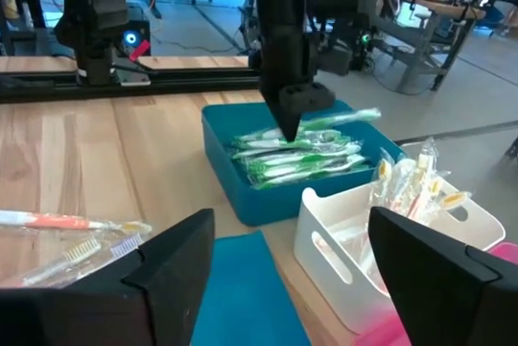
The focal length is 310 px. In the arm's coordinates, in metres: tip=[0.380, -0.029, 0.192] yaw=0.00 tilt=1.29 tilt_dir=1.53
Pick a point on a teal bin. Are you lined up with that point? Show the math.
Teal bin: pixel (268, 206)
Where the gripper would land if lowered straight down: below the image
Error right in the image: about 0.008 m
Error up in the image: about 0.184 m
Image right, in the arm's axes = (cos(yaw), sin(yaw)) = (cos(0.00), sin(0.00)) = (1.000, 0.000)
Image up, in the arm's axes = (-sin(yaw), cos(yaw)) = (0.000, 1.000)
Move = error right * image right + error up * image up = 0.008 * (1.000, 0.000) + 0.184 * (0.000, 1.000) = (0.008, 0.184) m
Target = tip + move = (0.380, -0.029) + (0.008, 0.184) = (0.388, 0.155) m
Distance to move = sqrt(0.008^2 + 0.184^2) = 0.184 m
Lined up (within 0.02 m)? 0.184 >= 0.02, so no
